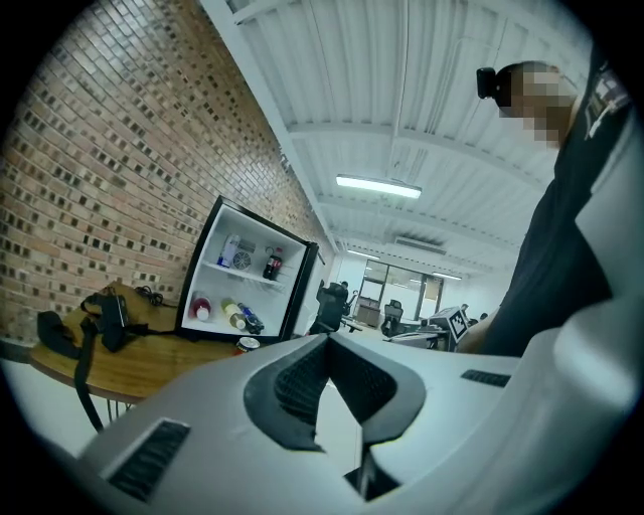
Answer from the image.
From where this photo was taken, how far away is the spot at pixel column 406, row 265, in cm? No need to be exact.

448

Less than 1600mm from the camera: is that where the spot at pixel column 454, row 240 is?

No

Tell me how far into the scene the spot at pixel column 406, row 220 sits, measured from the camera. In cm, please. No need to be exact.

308

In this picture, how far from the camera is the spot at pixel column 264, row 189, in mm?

1691

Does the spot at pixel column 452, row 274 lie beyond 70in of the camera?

Yes

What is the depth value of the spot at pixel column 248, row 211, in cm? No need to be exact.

51

